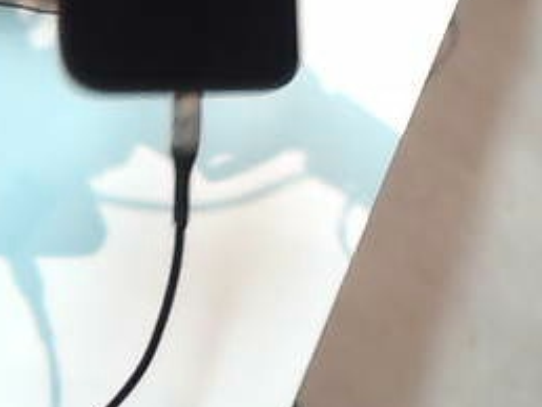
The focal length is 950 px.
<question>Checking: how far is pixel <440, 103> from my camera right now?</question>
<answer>About 70.6 in</answer>
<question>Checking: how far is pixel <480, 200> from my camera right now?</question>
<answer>About 67.2 in</answer>
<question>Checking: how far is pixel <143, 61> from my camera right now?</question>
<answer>About 12.9 in</answer>
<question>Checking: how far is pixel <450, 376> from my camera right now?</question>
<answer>About 57.6 in</answer>
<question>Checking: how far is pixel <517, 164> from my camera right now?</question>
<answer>About 71.6 in</answer>
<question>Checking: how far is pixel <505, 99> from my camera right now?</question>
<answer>About 75.2 in</answer>
